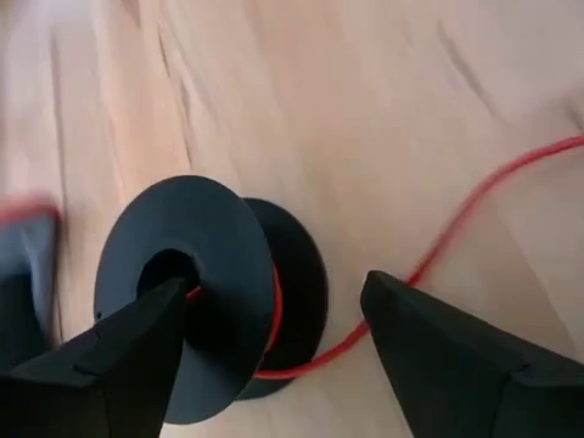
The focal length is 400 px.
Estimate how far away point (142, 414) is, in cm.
7.0
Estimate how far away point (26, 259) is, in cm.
20.0
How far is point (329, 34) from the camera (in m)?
0.141
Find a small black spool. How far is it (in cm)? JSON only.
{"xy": [211, 237], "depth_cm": 10.6}
